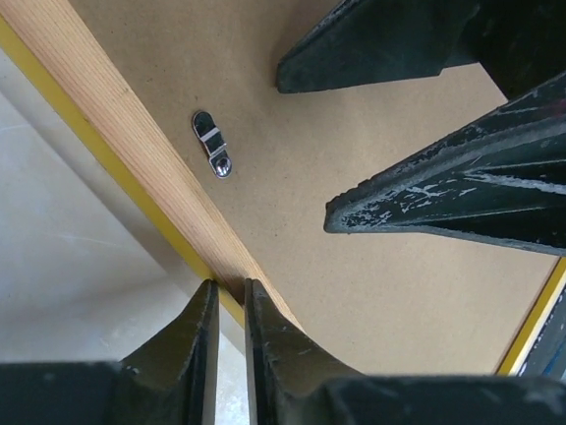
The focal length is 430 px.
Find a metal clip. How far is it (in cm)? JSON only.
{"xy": [204, 127], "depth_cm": 14.2}
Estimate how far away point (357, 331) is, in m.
0.23
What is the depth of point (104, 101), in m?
0.11
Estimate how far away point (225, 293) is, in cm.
15.4
